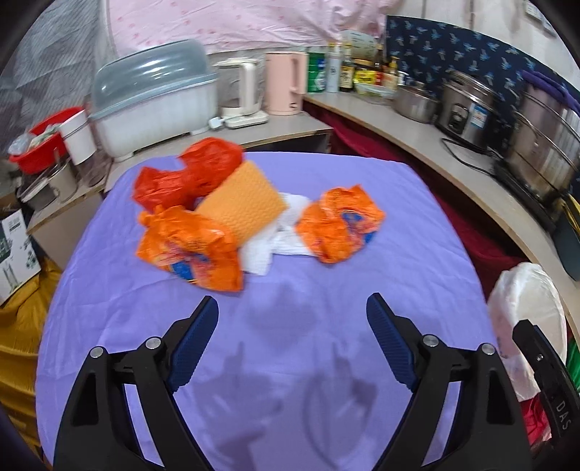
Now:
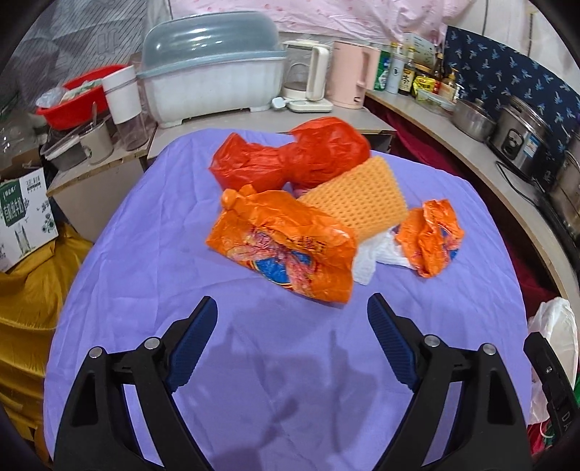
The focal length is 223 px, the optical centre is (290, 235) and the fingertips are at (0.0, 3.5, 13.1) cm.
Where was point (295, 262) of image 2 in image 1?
[198, 262]
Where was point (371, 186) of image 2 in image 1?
[244, 188]
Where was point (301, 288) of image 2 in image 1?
[203, 282]
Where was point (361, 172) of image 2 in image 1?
[235, 178]
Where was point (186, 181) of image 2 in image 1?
[129, 207]
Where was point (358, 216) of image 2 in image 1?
[238, 215]
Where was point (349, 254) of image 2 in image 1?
[228, 248]
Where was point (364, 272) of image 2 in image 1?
[260, 265]
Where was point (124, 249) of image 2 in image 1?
[85, 269]
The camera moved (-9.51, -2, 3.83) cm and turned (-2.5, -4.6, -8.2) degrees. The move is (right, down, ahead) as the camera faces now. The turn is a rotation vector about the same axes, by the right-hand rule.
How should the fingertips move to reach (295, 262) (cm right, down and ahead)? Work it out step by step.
Same point in image 1: (198, 262)
Lens distortion: too large to triangulate
Estimated depth ~ 21.3 cm
Right of the camera = (x - centre x) * depth / focal length = (295 - 290) * 21.3 / 223 = 0.5 cm
Down from the camera = (y - centre y) * depth / focal length = (262 - 235) * 21.3 / 223 = 2.6 cm
From the fingertips = (right, down, depth) - fingertips = (0.5, 2.6, 21.3) - (0.0, 3.5, 13.1) = (0.5, -0.9, 8.2) cm
Between the fingers? no
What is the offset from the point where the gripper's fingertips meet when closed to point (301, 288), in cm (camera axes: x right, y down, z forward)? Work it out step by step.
Same point in image 1: (203, 282)
Lens distortion: too large to triangulate
Estimated depth ~ 20.4 cm
Right of the camera ~ 1.0 cm
Down from the camera ~ 5.0 cm
From the fingertips = (right, down, depth) - fingertips = (1.0, 5.0, 20.4) - (0.0, 3.5, 13.1) = (1.0, 1.5, 7.3) cm
Between the fingers? no
